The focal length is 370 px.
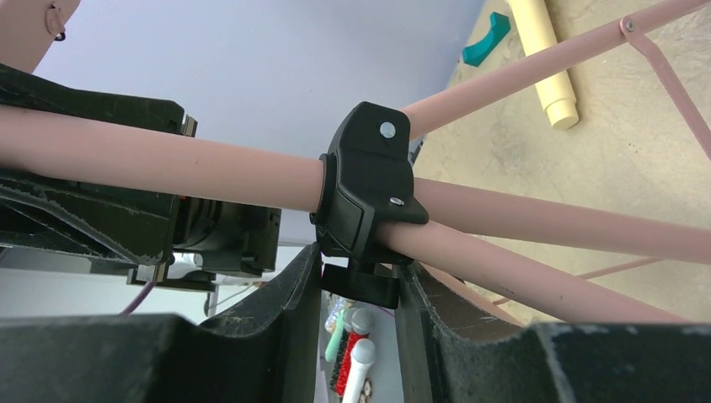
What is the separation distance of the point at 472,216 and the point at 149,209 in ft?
0.412

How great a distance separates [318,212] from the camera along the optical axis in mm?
122

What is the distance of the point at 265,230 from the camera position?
0.314 m

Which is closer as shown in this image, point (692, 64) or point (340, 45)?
point (692, 64)

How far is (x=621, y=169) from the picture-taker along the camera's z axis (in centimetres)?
31.4

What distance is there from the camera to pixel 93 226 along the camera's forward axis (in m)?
0.126

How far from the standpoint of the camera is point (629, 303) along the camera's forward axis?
0.320 ft

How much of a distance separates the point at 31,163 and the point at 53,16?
141mm

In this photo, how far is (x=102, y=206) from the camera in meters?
0.126

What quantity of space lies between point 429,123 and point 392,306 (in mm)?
71

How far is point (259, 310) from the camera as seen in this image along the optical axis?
0.079 meters

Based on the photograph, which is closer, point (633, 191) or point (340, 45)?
point (633, 191)

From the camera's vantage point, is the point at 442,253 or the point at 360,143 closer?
the point at 442,253

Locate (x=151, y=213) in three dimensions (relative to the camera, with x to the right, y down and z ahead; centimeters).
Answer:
(-8.2, 0.5, 14.8)

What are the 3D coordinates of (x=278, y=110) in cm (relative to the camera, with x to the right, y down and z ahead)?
(-13.9, -16.5, 66.7)

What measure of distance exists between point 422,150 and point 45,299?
7.231 feet

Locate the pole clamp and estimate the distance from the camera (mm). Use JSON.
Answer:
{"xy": [364, 188], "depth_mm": 114}

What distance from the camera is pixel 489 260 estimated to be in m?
0.103
